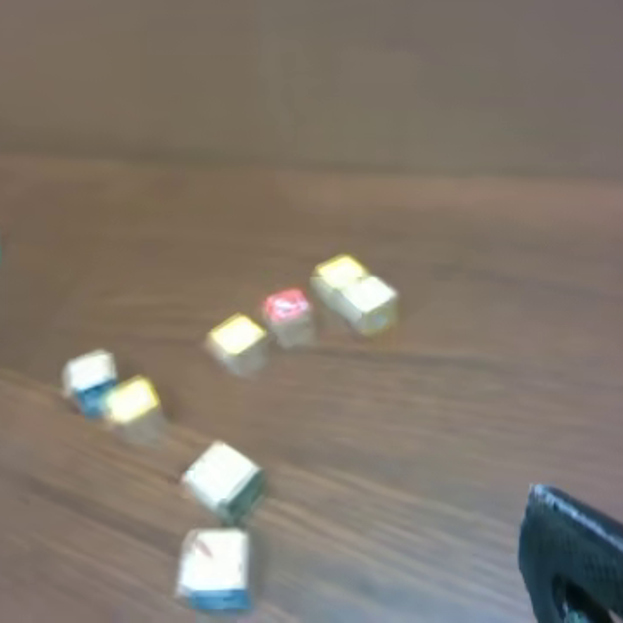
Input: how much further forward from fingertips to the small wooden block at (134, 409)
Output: 24.9 cm
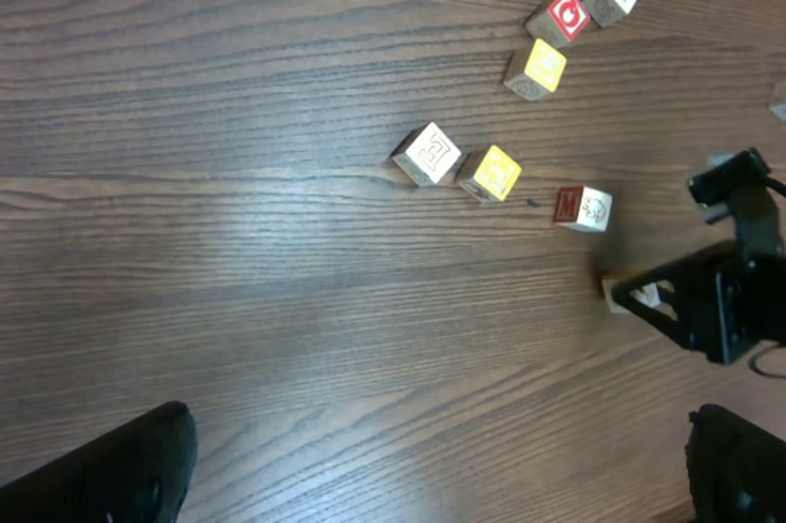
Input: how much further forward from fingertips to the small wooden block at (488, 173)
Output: 25.7 cm
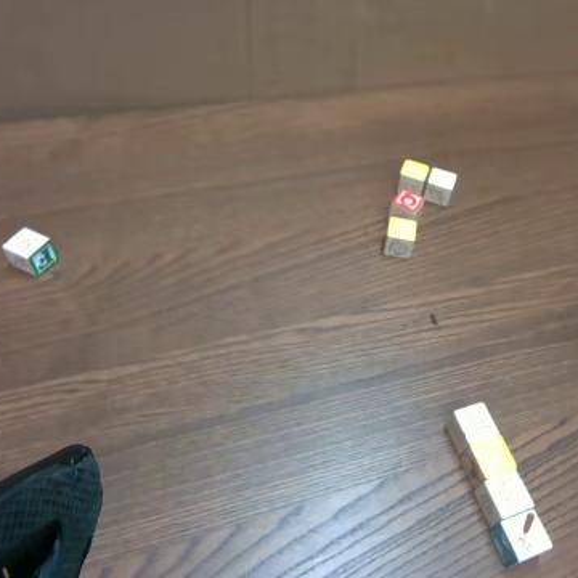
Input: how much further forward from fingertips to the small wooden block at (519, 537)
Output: 19.6 cm
